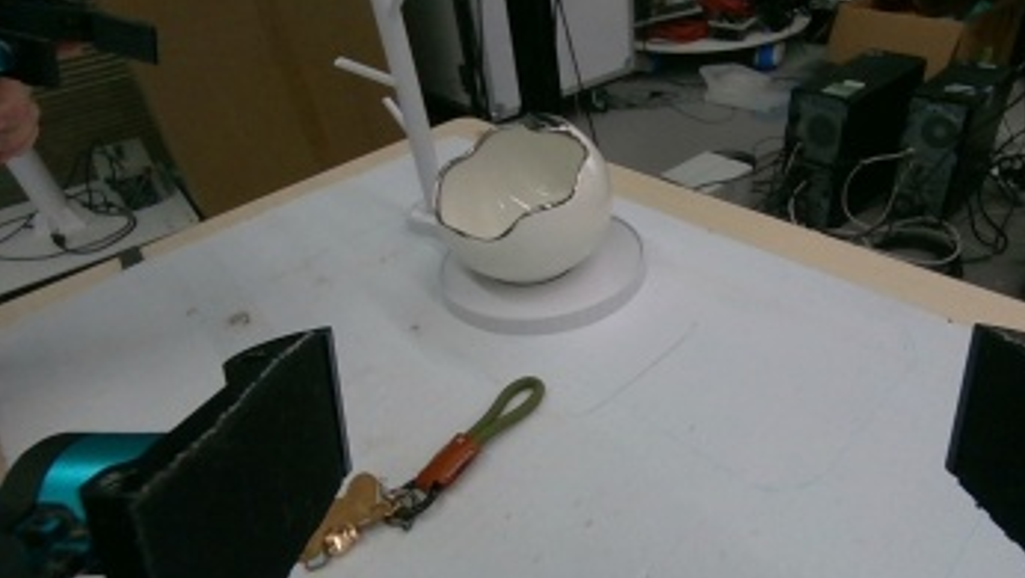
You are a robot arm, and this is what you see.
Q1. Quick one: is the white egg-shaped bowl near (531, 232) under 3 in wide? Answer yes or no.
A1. No.

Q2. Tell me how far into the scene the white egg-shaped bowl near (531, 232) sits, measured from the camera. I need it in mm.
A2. Its depth is about 437 mm.

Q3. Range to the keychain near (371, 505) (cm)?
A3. That's 34.5 cm.

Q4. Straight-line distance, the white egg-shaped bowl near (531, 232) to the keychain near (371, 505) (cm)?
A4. 20.0 cm or so.

